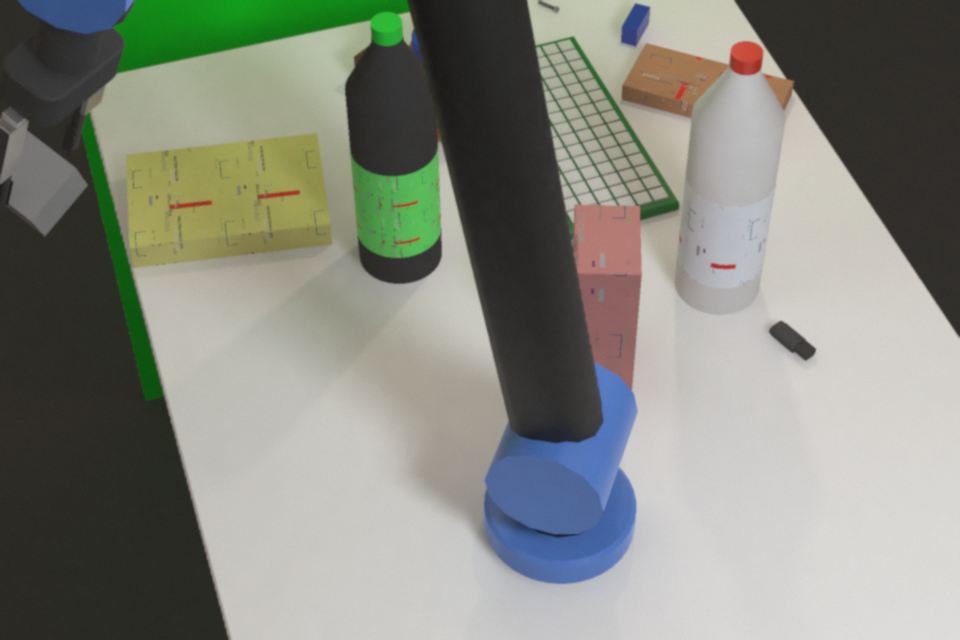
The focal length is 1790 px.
[request] Give me the direct distance from the box near column 610, row 282 to point column 676, row 82. In m, please. Roughly is fine. Use a full sentence.
[reply] The direct distance between the box near column 610, row 282 and point column 676, row 82 works out to 0.5 metres.
[request] Now determine: the box near column 610, row 282 or the block near column 635, row 24, which is farther from the camera? Use a full sentence.
[reply] Depth comparison of the box near column 610, row 282 and the block near column 635, row 24: the farther is the block.
[request] quick check: point column 84, row 128 or the book near column 226, row 200 closer to cam? Use a full sentence.
[reply] The nearer to the camera, of point column 84, row 128 and the book near column 226, row 200, is the book near column 226, row 200.
[request] What's the camera's distance to point column 702, row 230, in m? Roughly is fine. Use a full sentence.
[reply] In camera coordinates, point column 702, row 230 has a depth of 1.8 metres.
[request] please estimate depth for the plug near column 792, row 340
In m, please. Roughly is fine. Use a full sentence.
[reply] The image puts the plug near column 792, row 340 at a depth of 1.8 metres.
[request] Tell me the distance from the viewpoint to point column 685, row 202. In m, please. Roughly is fine. Use a full sentence.
[reply] In this image, the depth of point column 685, row 202 is roughly 1.8 metres.
[request] How far does the camera sit from point column 740, row 0, in m? Roughly is fine. Use a full sentence.
[reply] Measured from the camera, point column 740, row 0 is 3.6 metres away.
